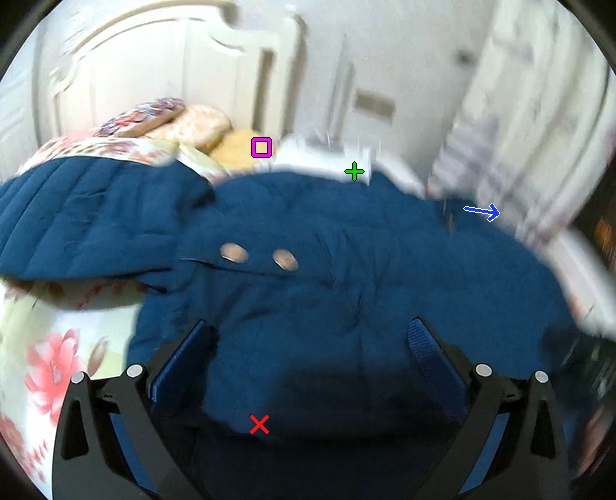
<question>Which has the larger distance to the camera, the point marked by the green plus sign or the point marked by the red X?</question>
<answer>The point marked by the green plus sign</answer>
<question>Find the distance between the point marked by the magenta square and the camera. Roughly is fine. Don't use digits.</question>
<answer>Seventy-four centimetres</answer>
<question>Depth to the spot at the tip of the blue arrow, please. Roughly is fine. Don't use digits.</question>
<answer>Fifty-six centimetres</answer>
